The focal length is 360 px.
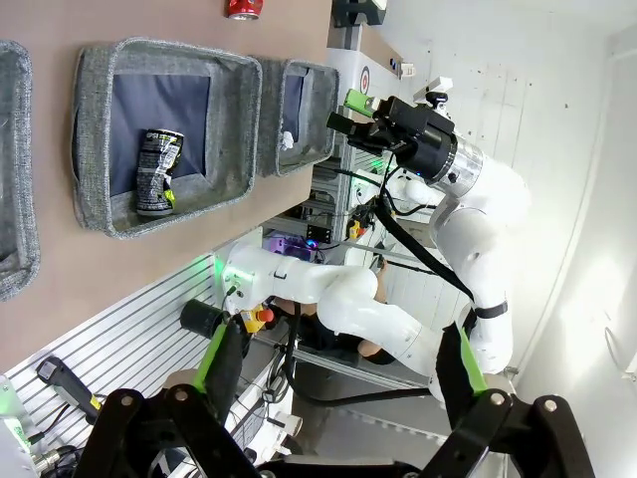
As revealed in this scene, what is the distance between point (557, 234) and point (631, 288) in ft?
4.353

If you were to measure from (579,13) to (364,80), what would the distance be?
8.218ft

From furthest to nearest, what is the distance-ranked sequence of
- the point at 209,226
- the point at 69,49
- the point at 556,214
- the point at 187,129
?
1. the point at 556,214
2. the point at 209,226
3. the point at 187,129
4. the point at 69,49

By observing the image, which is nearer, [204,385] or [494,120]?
[204,385]

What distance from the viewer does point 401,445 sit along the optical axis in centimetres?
304.9

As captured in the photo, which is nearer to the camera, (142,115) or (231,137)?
(142,115)

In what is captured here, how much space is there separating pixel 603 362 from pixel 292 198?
96.49 inches

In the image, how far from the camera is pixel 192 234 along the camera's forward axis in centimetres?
59.2

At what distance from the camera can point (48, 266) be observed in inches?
13.19

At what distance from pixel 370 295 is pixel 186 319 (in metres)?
0.456

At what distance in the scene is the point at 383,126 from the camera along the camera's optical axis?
1.478 ft

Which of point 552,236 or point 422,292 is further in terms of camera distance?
point 422,292

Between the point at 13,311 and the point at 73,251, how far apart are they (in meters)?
0.109

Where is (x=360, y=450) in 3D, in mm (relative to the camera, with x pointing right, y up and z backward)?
(358, -1940, -3012)

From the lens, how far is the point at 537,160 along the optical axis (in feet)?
9.556

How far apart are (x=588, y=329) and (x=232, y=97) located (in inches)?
117.09

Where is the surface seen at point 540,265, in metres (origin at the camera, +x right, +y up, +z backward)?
(2.192, -0.209, -3.173)

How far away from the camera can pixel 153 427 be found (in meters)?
0.089

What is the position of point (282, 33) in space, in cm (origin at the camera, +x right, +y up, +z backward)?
(-8.5, 44.3, -66.6)

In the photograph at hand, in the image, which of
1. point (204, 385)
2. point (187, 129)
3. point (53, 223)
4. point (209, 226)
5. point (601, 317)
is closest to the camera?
point (204, 385)

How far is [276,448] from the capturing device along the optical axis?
4.172 ft

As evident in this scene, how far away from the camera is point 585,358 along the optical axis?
2.169 metres

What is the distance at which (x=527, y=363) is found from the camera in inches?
136.38
